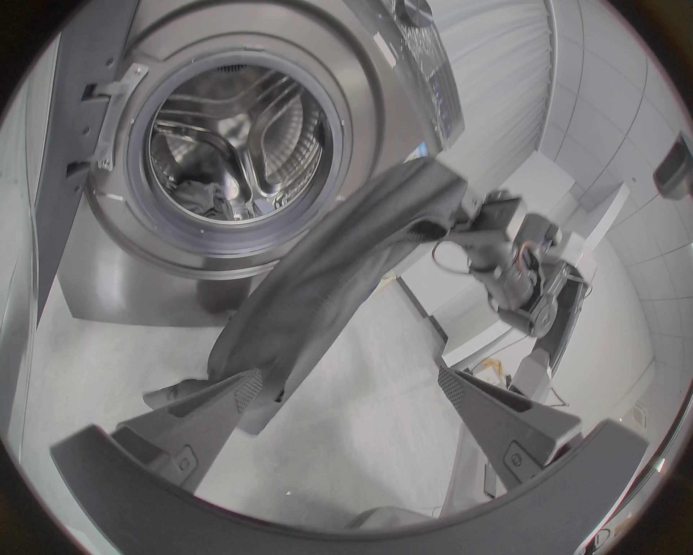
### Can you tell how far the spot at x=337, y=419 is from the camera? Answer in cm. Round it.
57 cm

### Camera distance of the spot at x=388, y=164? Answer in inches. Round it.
13 in

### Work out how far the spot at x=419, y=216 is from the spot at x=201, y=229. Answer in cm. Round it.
37 cm

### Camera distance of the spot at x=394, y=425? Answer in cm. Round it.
72 cm

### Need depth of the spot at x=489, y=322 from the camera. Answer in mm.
1512 mm

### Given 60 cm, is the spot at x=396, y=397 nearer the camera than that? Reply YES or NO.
NO

